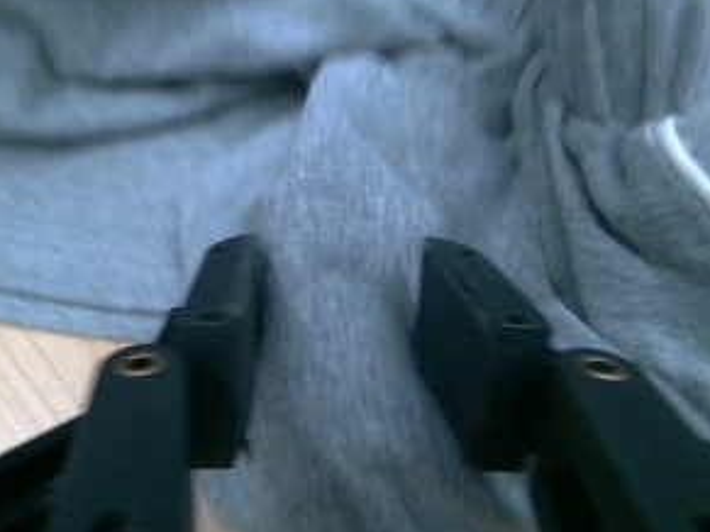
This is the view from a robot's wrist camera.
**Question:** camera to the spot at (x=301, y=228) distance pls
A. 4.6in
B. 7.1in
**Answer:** A

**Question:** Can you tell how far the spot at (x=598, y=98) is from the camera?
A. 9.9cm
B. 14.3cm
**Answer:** B

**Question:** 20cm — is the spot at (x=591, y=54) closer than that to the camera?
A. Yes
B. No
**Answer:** A

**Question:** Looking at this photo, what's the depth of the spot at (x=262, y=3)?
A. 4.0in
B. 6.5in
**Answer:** B

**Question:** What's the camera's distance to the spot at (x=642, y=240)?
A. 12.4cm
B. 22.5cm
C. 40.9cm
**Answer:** A

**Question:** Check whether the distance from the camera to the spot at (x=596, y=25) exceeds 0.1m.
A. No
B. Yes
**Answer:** B

